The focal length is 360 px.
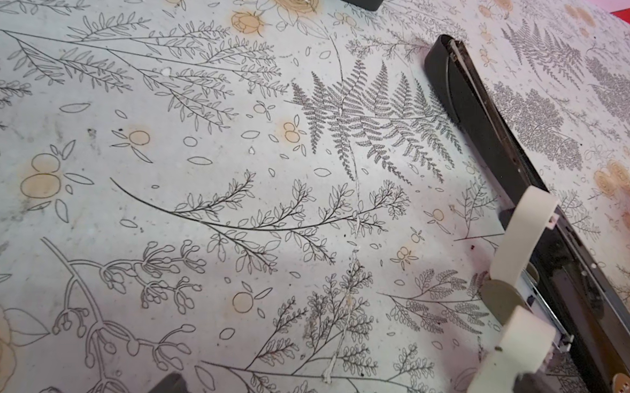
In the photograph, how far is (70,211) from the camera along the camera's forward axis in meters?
0.162

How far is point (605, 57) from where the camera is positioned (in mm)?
465

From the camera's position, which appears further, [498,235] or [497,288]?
[498,235]

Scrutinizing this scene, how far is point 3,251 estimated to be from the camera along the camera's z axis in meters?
0.149

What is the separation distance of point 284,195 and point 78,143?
9.6 centimetres

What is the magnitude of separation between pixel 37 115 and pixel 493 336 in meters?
0.259

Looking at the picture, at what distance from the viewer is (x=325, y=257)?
0.192 meters

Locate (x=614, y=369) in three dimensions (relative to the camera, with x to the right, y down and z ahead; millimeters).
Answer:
(194, 104, 213)

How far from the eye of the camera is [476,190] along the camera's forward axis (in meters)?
0.254

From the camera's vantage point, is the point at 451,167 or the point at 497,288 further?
the point at 451,167

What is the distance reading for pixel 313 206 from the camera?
203 mm

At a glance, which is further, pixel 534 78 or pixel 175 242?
pixel 534 78

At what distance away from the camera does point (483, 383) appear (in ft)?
0.501

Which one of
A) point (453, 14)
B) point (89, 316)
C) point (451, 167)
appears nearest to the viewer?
point (89, 316)

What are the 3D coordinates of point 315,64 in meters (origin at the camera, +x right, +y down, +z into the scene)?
(0.001, -0.086, 0.249)

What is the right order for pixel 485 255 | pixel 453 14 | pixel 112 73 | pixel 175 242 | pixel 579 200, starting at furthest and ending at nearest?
pixel 453 14 > pixel 579 200 > pixel 485 255 > pixel 112 73 > pixel 175 242

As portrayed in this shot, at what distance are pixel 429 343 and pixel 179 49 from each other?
8.24 inches

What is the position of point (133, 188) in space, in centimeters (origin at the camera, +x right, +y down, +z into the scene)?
(-8.1, -0.4, 17.4)

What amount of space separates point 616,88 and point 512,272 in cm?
42.2

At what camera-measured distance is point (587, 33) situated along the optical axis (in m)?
0.476

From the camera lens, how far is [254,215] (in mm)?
188

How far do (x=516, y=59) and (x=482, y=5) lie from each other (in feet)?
0.240

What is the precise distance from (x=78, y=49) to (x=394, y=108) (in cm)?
19.0
